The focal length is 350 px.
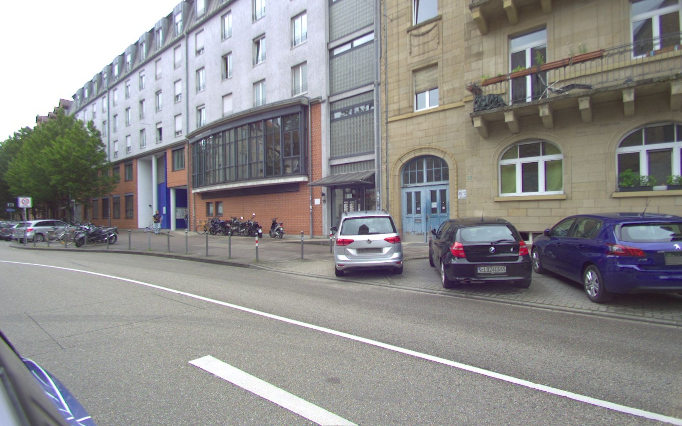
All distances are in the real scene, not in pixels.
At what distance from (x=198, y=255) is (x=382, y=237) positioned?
920 centimetres

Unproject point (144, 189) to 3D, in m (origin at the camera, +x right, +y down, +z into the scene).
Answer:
(-19.18, -2.17, 35.53)

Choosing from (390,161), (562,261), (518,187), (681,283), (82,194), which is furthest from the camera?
(82,194)

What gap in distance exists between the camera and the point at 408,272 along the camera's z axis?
946 centimetres

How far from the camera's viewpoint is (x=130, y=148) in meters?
35.9

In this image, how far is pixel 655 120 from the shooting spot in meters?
9.96

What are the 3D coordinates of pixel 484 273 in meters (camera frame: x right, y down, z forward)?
(2.79, 1.13, 6.67)

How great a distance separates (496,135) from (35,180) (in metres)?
43.4

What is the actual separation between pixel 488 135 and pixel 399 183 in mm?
4295

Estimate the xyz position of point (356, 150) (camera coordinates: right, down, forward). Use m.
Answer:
(1.04, -2.95, 17.66)

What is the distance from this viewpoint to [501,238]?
6808mm

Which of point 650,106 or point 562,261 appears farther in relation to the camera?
point 650,106

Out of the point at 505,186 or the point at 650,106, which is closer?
the point at 650,106

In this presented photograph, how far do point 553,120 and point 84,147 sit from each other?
37806 mm

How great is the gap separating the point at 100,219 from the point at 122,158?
9590 mm

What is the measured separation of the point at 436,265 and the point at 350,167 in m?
9.41

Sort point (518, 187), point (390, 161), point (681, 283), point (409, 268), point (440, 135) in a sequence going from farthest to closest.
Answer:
point (390, 161), point (440, 135), point (518, 187), point (409, 268), point (681, 283)

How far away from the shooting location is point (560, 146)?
1146cm

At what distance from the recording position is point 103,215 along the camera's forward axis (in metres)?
41.7

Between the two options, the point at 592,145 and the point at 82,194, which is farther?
the point at 82,194

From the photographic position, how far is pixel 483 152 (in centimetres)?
1286

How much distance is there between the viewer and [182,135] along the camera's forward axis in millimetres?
28754

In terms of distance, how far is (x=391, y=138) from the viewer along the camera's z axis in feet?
51.8
